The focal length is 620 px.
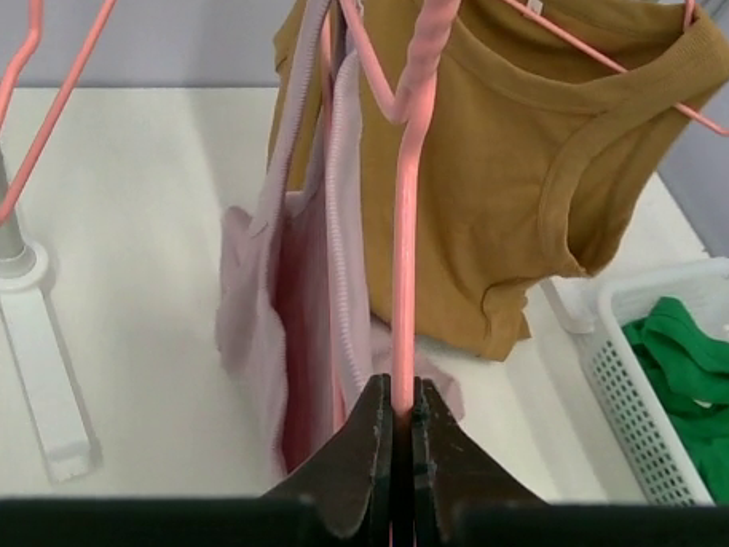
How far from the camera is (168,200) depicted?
631 millimetres

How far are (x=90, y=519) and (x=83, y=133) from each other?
68.8cm

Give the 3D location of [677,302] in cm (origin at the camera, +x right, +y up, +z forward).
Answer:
(32.8, -3.0, 62.5)

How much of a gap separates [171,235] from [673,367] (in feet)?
1.651

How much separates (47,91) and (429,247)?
421mm

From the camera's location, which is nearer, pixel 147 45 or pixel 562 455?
pixel 562 455

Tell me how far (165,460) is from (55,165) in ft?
1.021

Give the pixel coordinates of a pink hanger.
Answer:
(410, 232)

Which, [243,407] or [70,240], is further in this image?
[70,240]

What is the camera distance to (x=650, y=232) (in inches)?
31.55

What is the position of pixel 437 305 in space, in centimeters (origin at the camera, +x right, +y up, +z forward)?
(7.1, -3.1, 59.5)

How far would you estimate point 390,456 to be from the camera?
3.71 inches

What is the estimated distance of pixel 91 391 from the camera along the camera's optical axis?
0.507 metres

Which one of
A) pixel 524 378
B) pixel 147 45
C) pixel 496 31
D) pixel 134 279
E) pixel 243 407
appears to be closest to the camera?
pixel 496 31

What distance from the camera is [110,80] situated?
68.6 cm

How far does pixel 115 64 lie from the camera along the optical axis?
26.52 inches

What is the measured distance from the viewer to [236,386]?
54.0 cm

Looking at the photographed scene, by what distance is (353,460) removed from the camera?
3.65 inches
